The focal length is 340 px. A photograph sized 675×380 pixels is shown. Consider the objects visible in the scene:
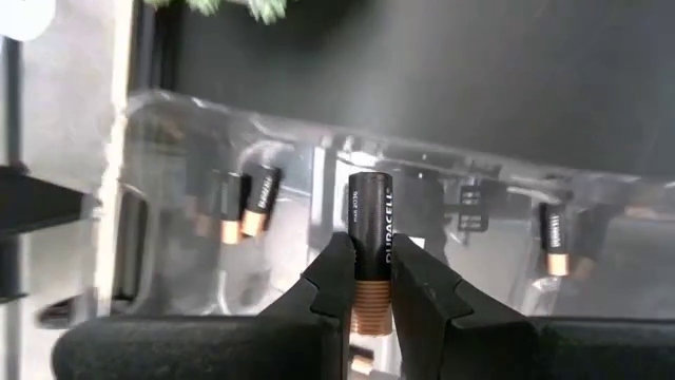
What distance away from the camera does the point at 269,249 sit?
25.9cm

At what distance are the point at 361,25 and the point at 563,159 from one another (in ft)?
0.536

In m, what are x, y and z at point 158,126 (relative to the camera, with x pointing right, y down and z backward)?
(-0.145, -0.053, -0.270)

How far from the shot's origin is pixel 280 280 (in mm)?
259

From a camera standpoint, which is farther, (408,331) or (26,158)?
(26,158)

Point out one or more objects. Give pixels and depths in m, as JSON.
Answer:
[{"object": "dark battery", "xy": [371, 238], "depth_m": 0.103}]

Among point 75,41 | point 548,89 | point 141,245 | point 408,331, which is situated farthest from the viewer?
point 75,41

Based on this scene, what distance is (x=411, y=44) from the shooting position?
23.4 centimetres

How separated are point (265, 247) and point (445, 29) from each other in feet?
0.659

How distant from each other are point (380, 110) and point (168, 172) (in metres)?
0.175

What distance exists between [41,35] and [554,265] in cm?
174.1

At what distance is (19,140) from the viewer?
1.305m

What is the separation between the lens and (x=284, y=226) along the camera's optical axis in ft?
0.839

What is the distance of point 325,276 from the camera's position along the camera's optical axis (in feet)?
0.243

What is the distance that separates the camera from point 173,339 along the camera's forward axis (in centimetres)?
3.4

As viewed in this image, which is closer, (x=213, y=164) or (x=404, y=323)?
(x=404, y=323)

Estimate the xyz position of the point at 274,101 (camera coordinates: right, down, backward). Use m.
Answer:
(-0.049, -0.068, -0.255)

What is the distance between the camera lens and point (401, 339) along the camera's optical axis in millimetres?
88
